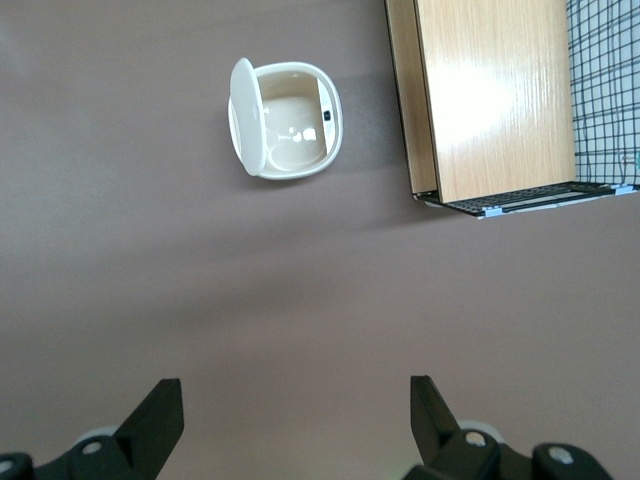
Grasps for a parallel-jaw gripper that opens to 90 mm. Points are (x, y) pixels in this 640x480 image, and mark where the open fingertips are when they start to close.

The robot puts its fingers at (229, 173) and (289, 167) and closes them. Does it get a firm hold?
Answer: No

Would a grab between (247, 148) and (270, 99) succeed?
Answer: No

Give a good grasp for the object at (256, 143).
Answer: [[212, 122], [282, 118]]

